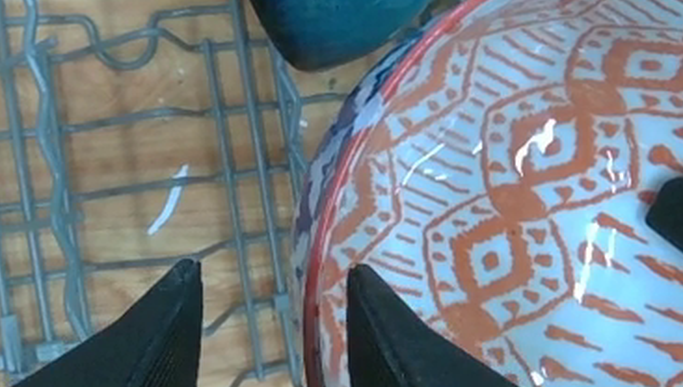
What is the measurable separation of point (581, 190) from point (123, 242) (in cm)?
20.3

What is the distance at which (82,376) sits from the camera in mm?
88

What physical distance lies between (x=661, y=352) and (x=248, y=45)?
229mm

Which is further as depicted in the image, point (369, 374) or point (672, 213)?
point (672, 213)

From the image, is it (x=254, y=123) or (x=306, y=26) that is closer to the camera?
(x=306, y=26)

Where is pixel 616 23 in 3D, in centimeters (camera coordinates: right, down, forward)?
(5.3, -3.3, 16.0)

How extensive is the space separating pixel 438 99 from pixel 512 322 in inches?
2.36

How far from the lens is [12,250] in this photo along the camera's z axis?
1.019ft

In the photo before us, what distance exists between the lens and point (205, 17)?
1.156 ft

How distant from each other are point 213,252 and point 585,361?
180mm

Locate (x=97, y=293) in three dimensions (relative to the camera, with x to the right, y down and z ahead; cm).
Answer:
(-10.1, 4.1, 32.6)

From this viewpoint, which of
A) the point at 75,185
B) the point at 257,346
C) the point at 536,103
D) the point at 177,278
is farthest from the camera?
the point at 257,346

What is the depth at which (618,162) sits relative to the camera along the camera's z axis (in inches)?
7.42

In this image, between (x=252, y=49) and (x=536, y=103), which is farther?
(x=252, y=49)

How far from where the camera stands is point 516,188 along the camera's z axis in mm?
192

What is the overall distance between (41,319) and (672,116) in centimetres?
24.4

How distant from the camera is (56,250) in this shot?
0.319 meters

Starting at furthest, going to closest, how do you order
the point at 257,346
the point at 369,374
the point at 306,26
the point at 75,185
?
the point at 257,346, the point at 75,185, the point at 306,26, the point at 369,374

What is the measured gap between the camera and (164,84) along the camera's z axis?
0.343 m

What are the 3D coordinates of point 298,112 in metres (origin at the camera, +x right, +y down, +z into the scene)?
(-0.020, -0.037, 0.366)

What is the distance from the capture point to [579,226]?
196 mm

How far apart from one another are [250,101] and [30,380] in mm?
279

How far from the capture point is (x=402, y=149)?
17.5 centimetres
